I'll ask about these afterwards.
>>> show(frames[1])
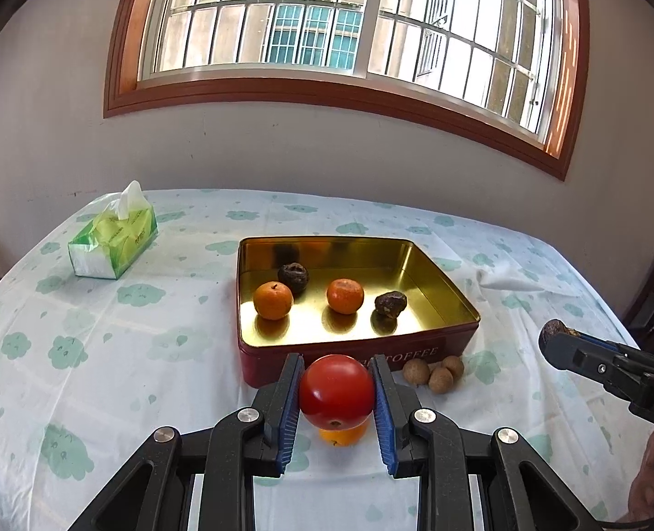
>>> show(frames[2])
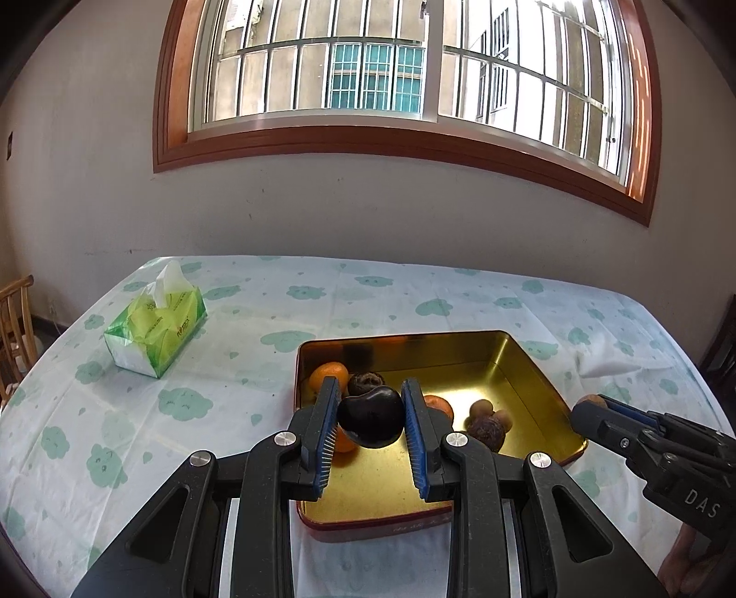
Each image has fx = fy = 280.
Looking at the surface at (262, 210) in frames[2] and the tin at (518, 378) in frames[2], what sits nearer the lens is the tin at (518, 378) in frames[2].
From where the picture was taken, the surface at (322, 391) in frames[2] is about 10.9 centimetres away.
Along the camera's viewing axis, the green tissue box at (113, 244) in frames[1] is 29.1 centimetres out.
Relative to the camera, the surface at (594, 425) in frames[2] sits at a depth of 10.4 centimetres.
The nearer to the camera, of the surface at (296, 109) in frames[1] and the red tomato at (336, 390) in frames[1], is the red tomato at (336, 390) in frames[1].
